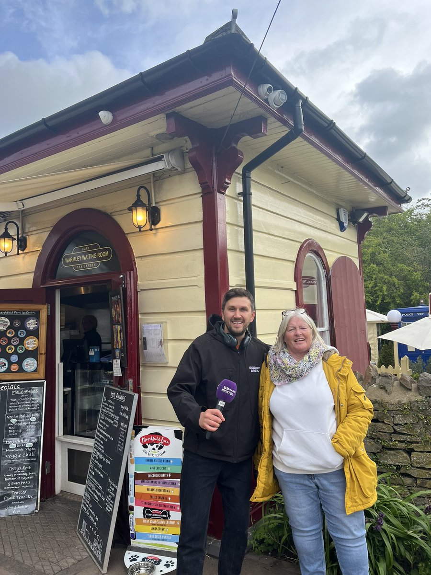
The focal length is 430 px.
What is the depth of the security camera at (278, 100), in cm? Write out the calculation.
Endpoints: (267, 99), (287, 99)
True span ≈ 14.5 cm
Span in the image = 287 − 267 = 20 px
Distance from the camera = focal length × true span / span in the image = 430 × 14.5 / 20 = 311.8 cm
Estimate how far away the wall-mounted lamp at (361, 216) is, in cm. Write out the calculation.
Endpoints: (349, 214), (369, 214)
True span ≈ 31.0 cm
Span in the image = 369 − 349 = 20 px
Distance from the camera = focal length × true span / span in the image = 430 × 31.0 / 20 = 666.5 cm
